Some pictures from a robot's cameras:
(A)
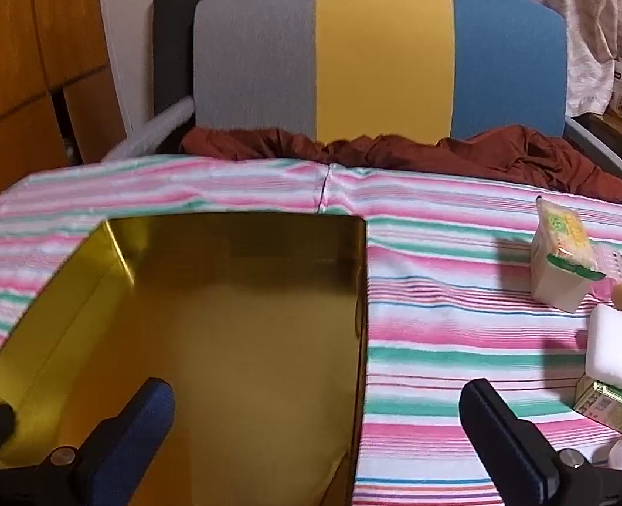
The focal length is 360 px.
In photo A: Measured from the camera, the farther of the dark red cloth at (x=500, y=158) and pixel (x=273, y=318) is the dark red cloth at (x=500, y=158).
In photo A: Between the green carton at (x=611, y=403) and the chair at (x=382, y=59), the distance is 36.6 in.
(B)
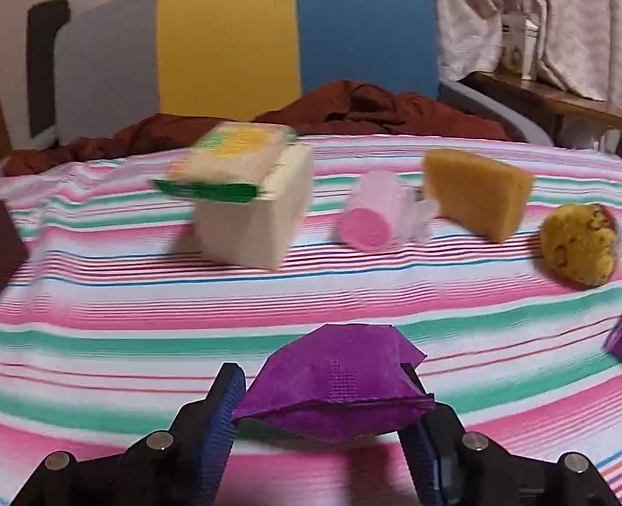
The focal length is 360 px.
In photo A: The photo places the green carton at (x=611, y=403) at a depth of 6.8 in.
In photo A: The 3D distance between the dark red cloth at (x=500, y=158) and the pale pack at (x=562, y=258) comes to 15.7 in.
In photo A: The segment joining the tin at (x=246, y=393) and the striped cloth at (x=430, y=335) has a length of 5.7 in.
